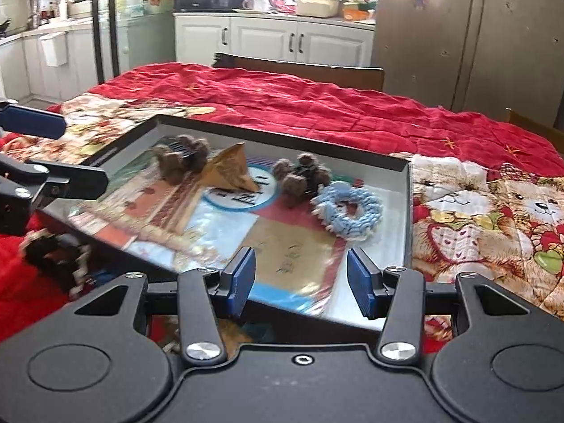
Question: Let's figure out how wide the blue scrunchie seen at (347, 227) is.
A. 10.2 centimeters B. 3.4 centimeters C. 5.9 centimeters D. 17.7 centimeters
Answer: C. 5.9 centimeters

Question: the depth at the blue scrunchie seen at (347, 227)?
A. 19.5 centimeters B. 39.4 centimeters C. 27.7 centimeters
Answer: C. 27.7 centimeters

